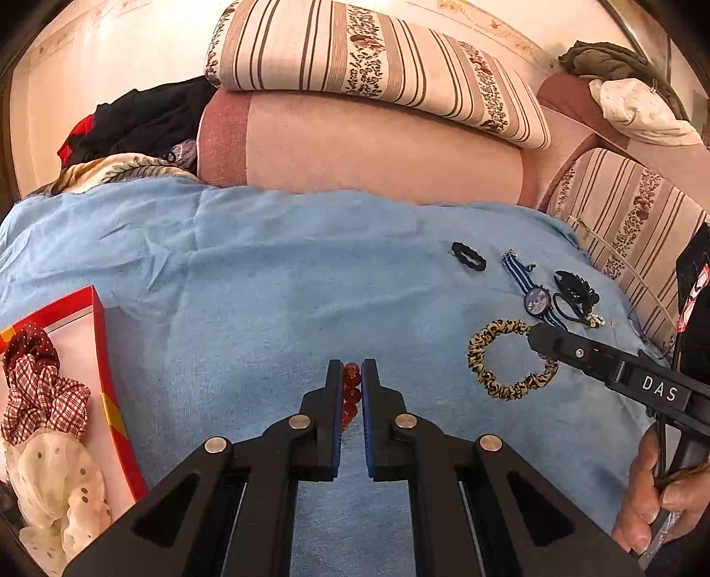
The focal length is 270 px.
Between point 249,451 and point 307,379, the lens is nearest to point 249,451.
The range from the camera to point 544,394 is 0.219m.
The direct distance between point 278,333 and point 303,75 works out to 0.388m.
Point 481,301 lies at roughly 0.298m from the camera.
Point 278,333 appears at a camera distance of 0.217m.
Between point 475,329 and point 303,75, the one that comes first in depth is point 475,329.
